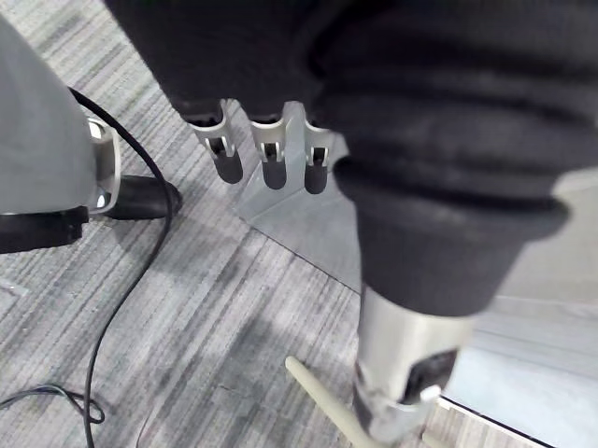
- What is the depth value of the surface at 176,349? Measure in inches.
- Along the camera's viewing axis, the surface at 176,349 is 18.5 inches out.
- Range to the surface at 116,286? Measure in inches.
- The distance between the lens and the surface at 116,286 is 17.8 inches.
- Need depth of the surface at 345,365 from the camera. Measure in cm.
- The camera sees the surface at 345,365 at a depth of 58.6 centimetres.
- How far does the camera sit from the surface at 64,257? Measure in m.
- In camera coordinates, the surface at 64,257 has a depth of 0.434 metres.
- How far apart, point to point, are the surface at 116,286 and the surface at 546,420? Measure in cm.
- As the crow flies, the surface at 116,286 to the surface at 546,420 is 69.6 centimetres.
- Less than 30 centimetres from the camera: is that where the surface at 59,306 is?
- Nope
